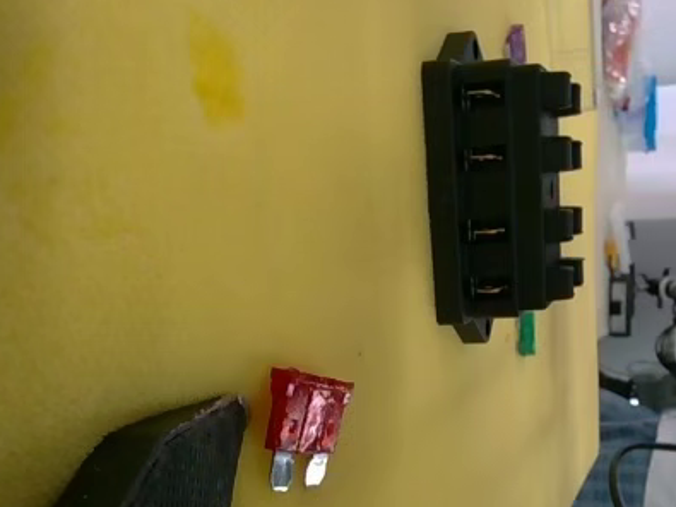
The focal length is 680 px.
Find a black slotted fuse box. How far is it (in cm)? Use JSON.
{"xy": [504, 192], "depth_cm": 16.9}
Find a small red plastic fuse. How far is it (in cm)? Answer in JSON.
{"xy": [308, 420], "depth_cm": 10.5}
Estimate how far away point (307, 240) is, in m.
0.114
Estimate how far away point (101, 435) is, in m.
0.075
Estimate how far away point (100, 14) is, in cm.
7.2
